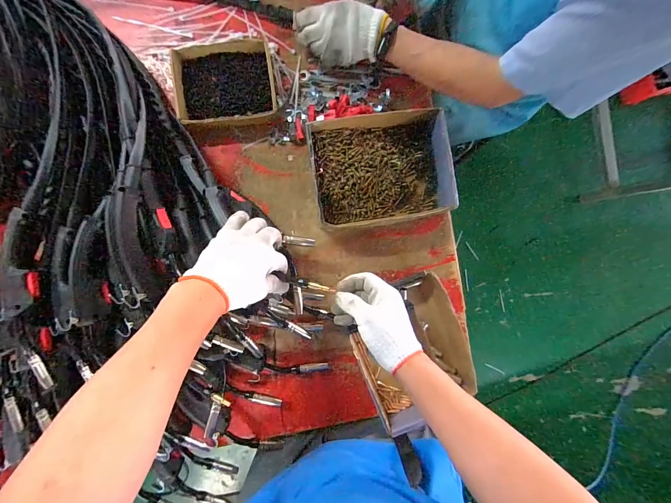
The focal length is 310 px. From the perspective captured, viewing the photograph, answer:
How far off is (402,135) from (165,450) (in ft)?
2.31

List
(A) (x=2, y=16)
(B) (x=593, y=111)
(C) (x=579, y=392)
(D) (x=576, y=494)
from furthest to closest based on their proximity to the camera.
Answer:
(C) (x=579, y=392), (B) (x=593, y=111), (A) (x=2, y=16), (D) (x=576, y=494)

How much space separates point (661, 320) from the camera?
1.50m

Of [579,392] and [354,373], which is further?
[579,392]

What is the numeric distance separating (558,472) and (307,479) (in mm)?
317

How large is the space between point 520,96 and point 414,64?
17.9 centimetres

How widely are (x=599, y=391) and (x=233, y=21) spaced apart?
1996 mm

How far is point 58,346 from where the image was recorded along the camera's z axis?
0.50m

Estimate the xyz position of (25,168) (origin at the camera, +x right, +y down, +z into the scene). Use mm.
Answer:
(-530, -142, 532)

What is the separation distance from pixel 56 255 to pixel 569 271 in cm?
182.5

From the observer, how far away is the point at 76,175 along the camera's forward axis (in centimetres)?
51.0

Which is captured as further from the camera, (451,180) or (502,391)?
(502,391)

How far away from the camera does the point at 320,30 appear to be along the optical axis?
547 millimetres

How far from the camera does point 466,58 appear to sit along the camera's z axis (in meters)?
0.50

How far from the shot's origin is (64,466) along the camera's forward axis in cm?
22.4

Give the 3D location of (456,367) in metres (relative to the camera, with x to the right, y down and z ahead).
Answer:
(0.235, 0.226, 0.605)

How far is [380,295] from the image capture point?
17.20 inches

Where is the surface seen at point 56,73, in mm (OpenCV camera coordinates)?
(-456, -291, 508)

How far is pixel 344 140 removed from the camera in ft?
1.90

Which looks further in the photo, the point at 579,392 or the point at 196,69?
the point at 579,392

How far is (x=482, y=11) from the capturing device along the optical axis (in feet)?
1.82

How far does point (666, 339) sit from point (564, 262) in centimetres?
64.4

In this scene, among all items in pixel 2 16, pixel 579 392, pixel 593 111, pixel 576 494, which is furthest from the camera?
pixel 579 392
